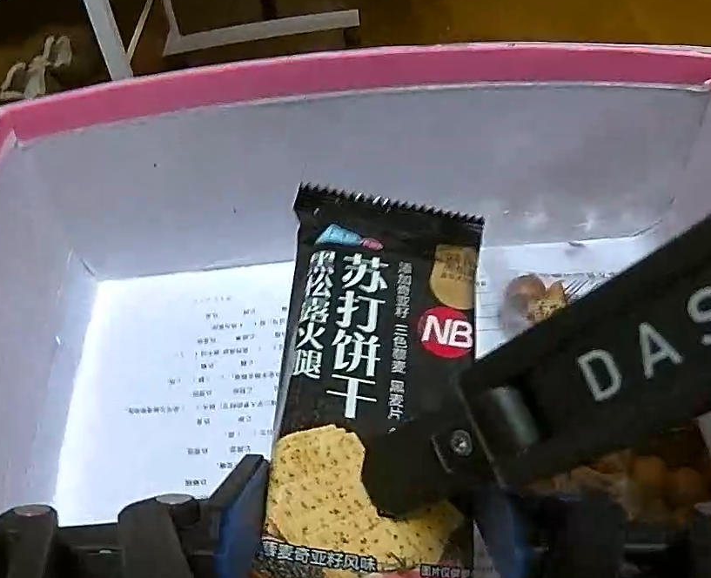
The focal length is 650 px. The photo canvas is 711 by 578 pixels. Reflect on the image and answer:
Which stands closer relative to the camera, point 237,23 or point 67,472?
point 67,472

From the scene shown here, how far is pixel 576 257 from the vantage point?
0.288 m

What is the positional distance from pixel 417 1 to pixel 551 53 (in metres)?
1.182

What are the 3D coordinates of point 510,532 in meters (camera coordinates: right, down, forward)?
(0.027, 0.042, 0.104)

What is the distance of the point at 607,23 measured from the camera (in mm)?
1197

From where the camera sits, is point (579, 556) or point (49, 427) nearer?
point (579, 556)

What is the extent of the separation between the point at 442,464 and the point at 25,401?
180 millimetres

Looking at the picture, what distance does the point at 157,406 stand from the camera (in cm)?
25.8

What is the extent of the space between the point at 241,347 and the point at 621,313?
8.50 inches

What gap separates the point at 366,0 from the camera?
1.286 metres

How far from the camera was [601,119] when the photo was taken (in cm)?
23.5

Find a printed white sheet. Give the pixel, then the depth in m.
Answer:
[183,370], 0.268 m

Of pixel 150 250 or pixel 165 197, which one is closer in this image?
pixel 165 197

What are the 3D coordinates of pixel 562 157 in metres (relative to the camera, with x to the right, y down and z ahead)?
(0.083, -0.054, 0.250)

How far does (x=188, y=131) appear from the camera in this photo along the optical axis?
0.233 meters

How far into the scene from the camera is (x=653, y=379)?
7.2cm

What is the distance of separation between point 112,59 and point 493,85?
0.759 metres

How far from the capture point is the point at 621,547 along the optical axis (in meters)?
0.085
